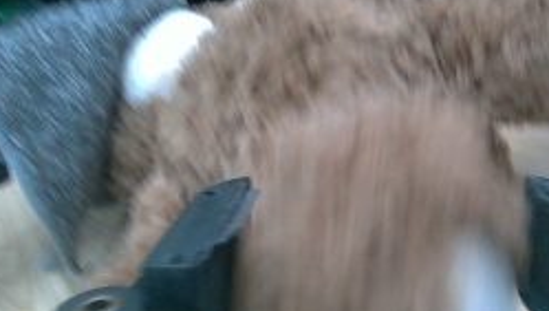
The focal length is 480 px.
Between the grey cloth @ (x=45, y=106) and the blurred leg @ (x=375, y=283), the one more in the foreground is the blurred leg.
